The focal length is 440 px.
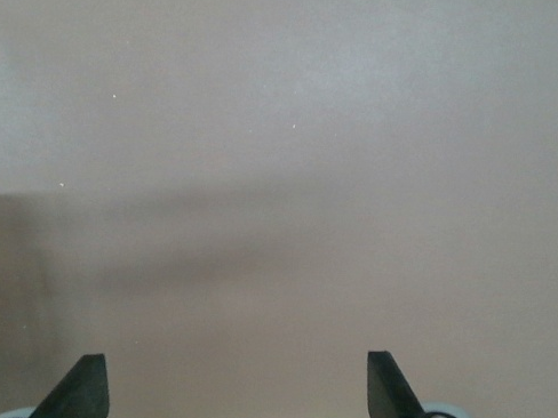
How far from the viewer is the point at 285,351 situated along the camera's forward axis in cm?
68.6

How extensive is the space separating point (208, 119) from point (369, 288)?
1.117 feet

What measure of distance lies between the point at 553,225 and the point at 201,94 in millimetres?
533

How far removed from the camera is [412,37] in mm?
591

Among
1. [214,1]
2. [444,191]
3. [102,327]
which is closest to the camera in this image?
[214,1]

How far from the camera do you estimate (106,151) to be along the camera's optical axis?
631mm

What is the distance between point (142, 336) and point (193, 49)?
1.437ft

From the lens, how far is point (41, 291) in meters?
0.677

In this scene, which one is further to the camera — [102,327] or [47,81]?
[102,327]

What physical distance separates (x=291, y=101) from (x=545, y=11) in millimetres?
354

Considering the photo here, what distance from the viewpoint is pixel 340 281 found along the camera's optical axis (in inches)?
26.02

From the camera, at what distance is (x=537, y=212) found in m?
0.634

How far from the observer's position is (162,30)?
595 mm

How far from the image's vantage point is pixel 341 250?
0.652 metres

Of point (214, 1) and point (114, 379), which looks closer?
point (214, 1)

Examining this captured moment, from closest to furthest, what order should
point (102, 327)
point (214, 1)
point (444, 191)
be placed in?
point (214, 1) < point (444, 191) < point (102, 327)

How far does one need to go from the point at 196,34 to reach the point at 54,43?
0.202 metres

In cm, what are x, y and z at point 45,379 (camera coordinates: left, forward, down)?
(37.9, 70.7, 27.7)

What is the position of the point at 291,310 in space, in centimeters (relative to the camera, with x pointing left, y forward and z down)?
(-1.8, 67.2, 15.2)

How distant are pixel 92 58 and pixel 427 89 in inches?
18.35

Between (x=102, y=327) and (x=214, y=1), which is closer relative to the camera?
(x=214, y=1)

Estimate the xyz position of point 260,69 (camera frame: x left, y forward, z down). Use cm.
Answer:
(2.6, 60.3, -19.2)

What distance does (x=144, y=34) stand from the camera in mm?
597
